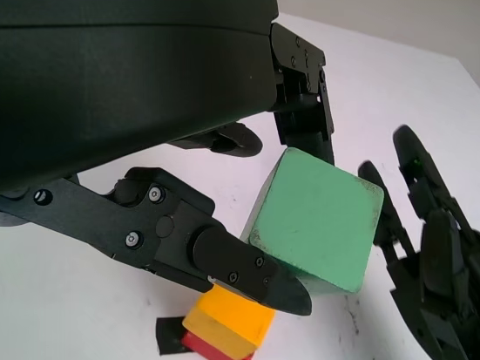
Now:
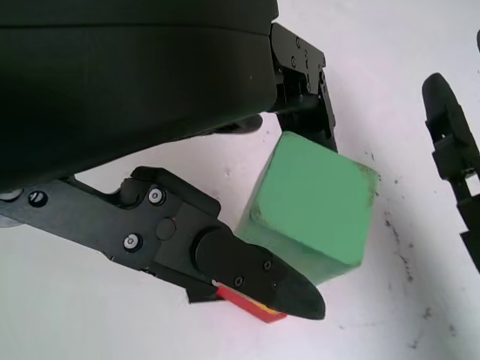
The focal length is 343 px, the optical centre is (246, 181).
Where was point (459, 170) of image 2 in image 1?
[388, 237]
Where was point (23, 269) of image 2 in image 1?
[5, 321]
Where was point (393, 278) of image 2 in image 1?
[342, 331]
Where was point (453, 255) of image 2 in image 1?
[394, 310]
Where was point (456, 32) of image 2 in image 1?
[393, 119]
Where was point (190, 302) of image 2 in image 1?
[161, 352]
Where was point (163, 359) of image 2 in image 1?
out of view
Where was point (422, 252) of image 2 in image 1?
[368, 307]
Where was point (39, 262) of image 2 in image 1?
[21, 314]
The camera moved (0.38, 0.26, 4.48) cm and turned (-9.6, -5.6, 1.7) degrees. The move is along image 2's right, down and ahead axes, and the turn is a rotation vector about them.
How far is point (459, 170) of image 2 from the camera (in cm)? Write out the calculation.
Same point in image 1: (388, 237)
Lens distortion: small
With the camera's turn undone = (388, 237) rotated by (9.6, 5.6, -1.7) degrees = (428, 175)
Disparity in x = 428 - 459 = -31 px
Pixels from centre = 428 - 246 = 182 px
Depth = (focal length × move right - pixels from centre × move ahead) / disparity = (343 × 0.38 - 182 × 4.48) / (-31) = (130.34 - 815.36) / (-31) = -685.02 / (-31) = 22.1 cm
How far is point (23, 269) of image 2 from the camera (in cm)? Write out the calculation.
Same point in image 1: (5, 321)
Lens distortion: small
With the camera's turn undone = (5, 321) rotated by (9.6, 5.6, -1.7) degrees = (65, 257)
Disparity in x = 65 - 23 = 42 px
Pixels from centre = 65 - 246 = -181 px
Depth = (focal length × move right - pixels from centre × move ahead) / disparity = (343 × 0.38 - (-181) × 4.48) / 42 = (130.34 - (-810.88)) / 42 = 941.22 / 42 = 22.4 cm
